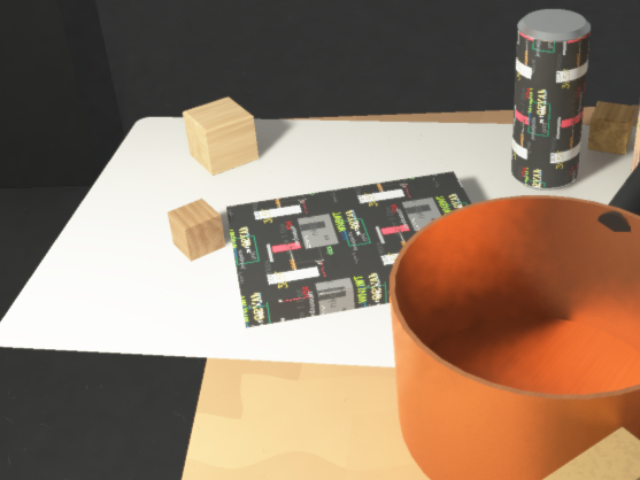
**Question:** The block at (221, 136) is how far from the camera?
A. 1893 mm
B. 496 mm
C. 1211 mm
D. 775 mm
**Answer:** D. 775 mm

**Question:** The cube at (610, 128) is how far from the camera?
A. 761 mm
B. 1614 mm
**Answer:** A. 761 mm

**Question:** Pixel (184, 156) is how far from the camera?
A. 821 mm
B. 1596 mm
**Answer:** A. 821 mm

**Question:** Pixel (510, 85) is how far from the camera?
A. 1175 mm
B. 12387 mm
C. 2577 mm
D. 5650 mm
**Answer:** C. 2577 mm

**Question:** Pixel (342, 294) is how far from the camera?
A. 1144 mm
B. 628 mm
C. 345 mm
**Answer:** B. 628 mm

**Question:** The book at (331, 245) is how far from the camera?
A. 668 mm
B. 1005 mm
**Answer:** A. 668 mm

**Question:** Between pixel (67, 391) and pixel (240, 370), which is nearer the lens?
A. pixel (67, 391)
B. pixel (240, 370)
**Answer:** B. pixel (240, 370)

**Question:** camera to pixel (546, 117) distance pls
A. 694 mm
B. 3381 mm
C. 1995 mm
D. 1177 mm
**Answer:** A. 694 mm

